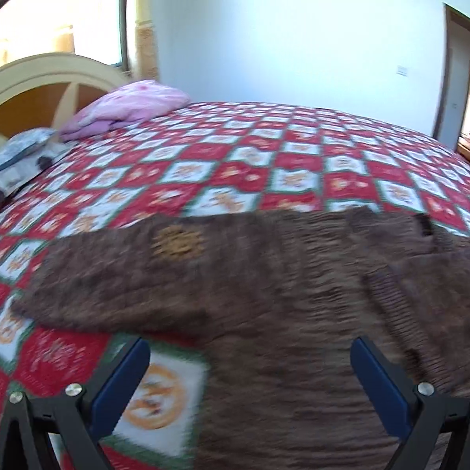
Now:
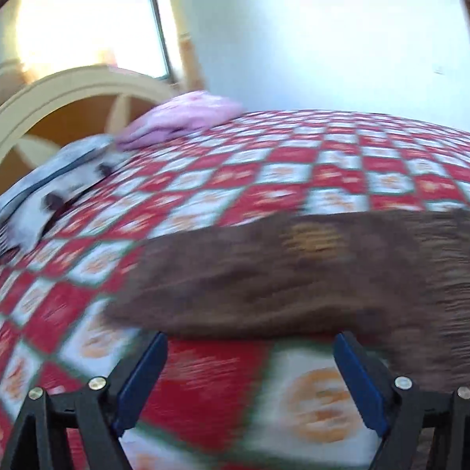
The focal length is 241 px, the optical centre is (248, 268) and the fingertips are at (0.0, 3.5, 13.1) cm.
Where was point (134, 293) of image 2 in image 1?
[35, 289]
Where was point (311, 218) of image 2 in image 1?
[187, 220]
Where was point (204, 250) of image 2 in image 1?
[90, 251]
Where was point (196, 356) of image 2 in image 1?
[61, 344]
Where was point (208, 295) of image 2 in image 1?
[79, 293]
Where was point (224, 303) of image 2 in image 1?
[87, 301]
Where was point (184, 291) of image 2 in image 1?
[65, 289]
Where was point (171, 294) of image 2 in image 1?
[57, 291]
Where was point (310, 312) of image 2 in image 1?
[147, 312]
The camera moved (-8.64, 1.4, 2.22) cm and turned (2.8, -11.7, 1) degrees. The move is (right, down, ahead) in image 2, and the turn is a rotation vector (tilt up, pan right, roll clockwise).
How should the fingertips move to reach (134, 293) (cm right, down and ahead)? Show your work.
In image 1: (35, 289)
Lens distortion: too large to triangulate
Depth ≈ 21.0 cm
Right of the camera ≈ -10.8 cm
Down from the camera ≈ 2.4 cm
Offset = (right, down, depth) − fingertips = (-10.8, 2.4, 21.0) − (0.0, 3.5, 13.1) = (-10.8, -1.1, 7.9) cm
If I closed now, would that point be between the fingertips? no
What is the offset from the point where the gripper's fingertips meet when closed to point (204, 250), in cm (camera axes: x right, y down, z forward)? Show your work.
In image 1: (90, 251)
Lens distortion: too large to triangulate
Depth ≈ 24.5 cm
Right of the camera = (x − centre x) × depth / focal length = (204 − 248) × 24.5 / 241 = -4.5 cm
Down from the camera = (y − centre y) × depth / focal length = (250 − 268) × 24.5 / 241 = -1.8 cm
Offset = (right, down, depth) − fingertips = (-4.5, -1.8, 24.5) − (0.0, 3.5, 13.1) = (-4.5, -5.3, 11.4) cm
If I closed now, would that point be between the fingertips? no
